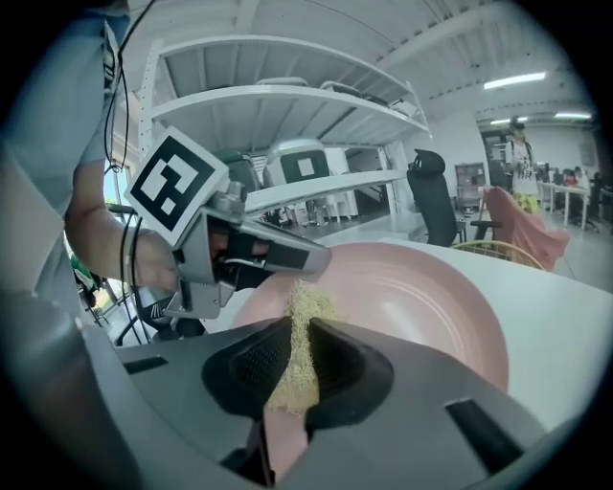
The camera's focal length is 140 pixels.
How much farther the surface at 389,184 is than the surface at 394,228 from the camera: 53.8 cm.
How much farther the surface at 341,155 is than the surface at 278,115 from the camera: 265.0 cm.
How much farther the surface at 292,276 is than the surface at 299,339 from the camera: 5.6 cm.
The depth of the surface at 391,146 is 128.8 cm.
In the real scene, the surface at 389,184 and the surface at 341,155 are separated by 227.4 cm, point to point.
